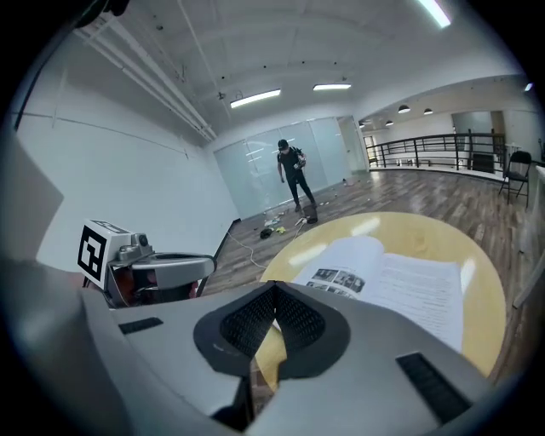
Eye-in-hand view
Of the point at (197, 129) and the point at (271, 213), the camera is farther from the point at (271, 213).
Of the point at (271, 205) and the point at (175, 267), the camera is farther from the point at (271, 205).
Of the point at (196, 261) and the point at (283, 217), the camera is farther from the point at (283, 217).
